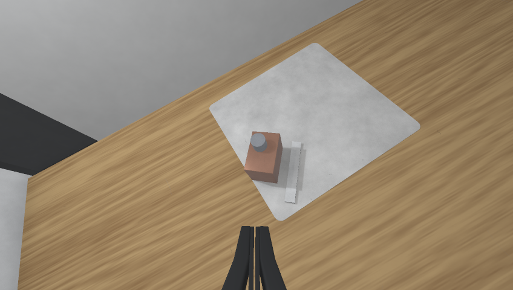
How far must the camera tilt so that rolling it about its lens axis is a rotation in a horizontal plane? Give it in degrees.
28

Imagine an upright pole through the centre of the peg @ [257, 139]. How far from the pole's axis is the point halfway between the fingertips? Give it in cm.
13.7

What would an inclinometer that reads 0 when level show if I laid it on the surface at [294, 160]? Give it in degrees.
0

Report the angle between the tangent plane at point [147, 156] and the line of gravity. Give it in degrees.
90

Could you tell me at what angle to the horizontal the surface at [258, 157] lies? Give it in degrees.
0

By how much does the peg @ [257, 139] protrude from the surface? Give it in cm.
2.0

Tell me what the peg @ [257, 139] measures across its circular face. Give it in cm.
2.3

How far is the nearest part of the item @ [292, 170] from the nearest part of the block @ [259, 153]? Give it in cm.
1.6

